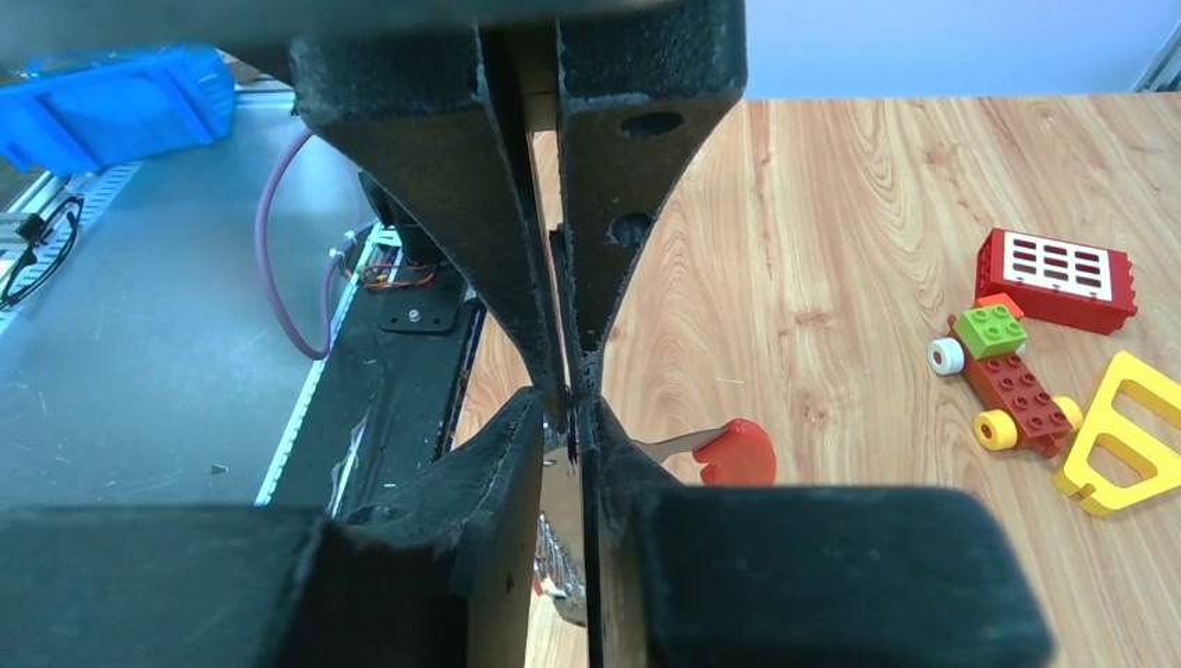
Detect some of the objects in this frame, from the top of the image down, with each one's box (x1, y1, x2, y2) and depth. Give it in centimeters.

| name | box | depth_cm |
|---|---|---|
| blue plastic bin | [0, 46, 234, 177] | 68.1 |
| red toy brick | [975, 228, 1136, 334] | 45.8 |
| toy brick car | [928, 305, 1082, 458] | 42.2 |
| yellow plastic toy part | [1054, 351, 1181, 516] | 39.4 |
| red toy brick | [962, 353, 1072, 459] | 42.2 |
| yellow plastic toy part | [973, 409, 1018, 451] | 40.8 |

